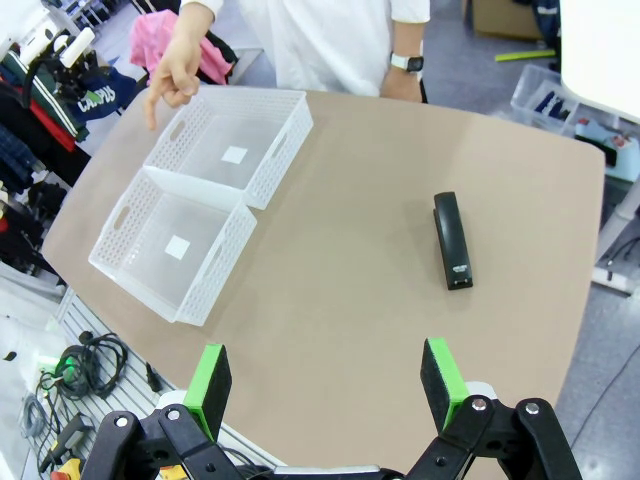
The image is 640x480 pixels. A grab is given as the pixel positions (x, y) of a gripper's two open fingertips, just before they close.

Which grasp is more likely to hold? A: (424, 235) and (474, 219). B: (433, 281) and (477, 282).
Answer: A

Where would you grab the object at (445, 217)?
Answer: [[433, 246], [471, 241]]

